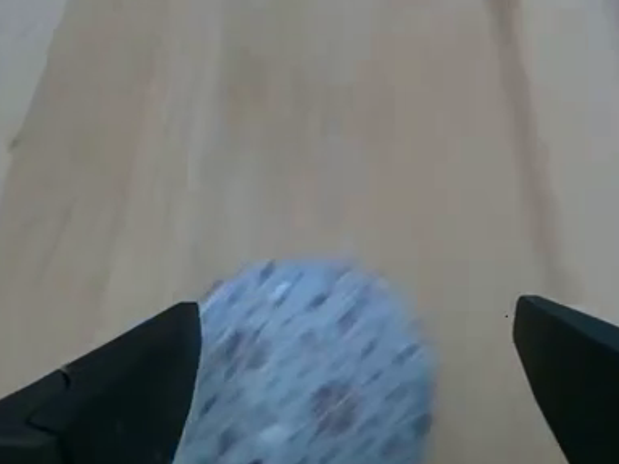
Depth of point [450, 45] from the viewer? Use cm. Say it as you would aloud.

twenty-one centimetres

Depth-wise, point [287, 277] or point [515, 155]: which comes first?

point [287, 277]

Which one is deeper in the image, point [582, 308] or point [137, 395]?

point [582, 308]

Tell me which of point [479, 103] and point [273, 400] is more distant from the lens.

point [479, 103]

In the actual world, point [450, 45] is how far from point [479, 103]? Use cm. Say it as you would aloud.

three centimetres

